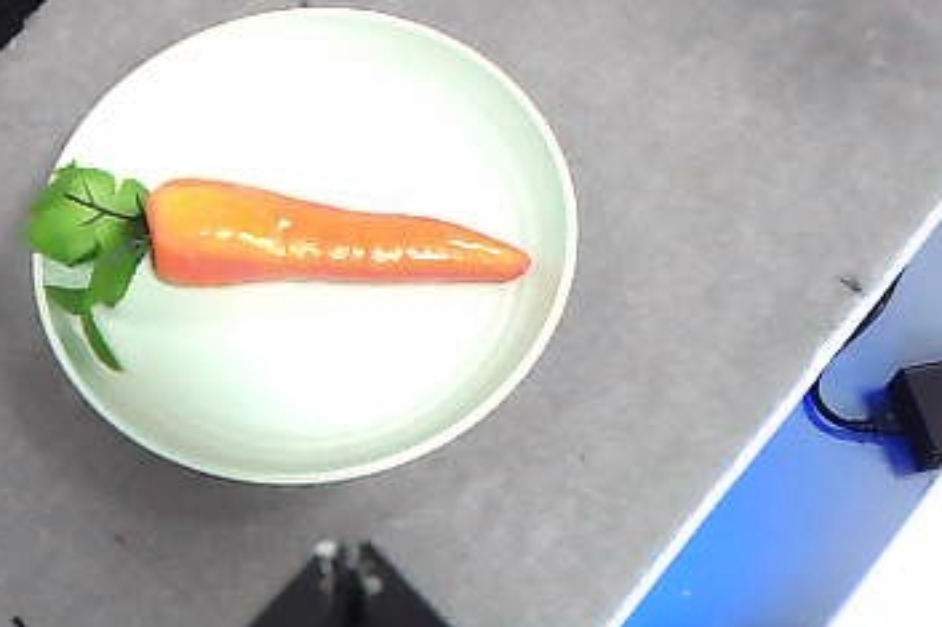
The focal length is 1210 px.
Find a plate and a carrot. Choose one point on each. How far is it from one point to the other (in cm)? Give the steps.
Plate: at (289, 380), depth ~ 44.5 cm
Carrot: at (217, 233), depth ~ 44.1 cm
Offset across the image ~ 6.0 cm
Depth offset = 44.5 - 44.1 = 0.4 cm
Straight-line distance = sqrt(offset across the image**2 + depth offset**2) = sqrt(6.0**2 + 0.4**2) = 6.0 cm
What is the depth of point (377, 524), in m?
0.423
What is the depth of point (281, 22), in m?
0.487
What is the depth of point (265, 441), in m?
0.433
